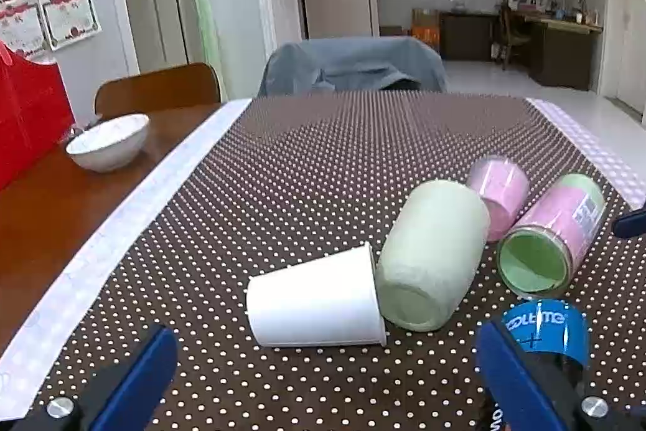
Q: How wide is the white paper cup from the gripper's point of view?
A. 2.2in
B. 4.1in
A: A
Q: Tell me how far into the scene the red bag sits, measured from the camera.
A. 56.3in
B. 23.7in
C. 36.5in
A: B
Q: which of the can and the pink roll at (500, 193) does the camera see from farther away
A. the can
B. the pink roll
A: B
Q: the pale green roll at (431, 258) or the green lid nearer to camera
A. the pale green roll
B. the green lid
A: A
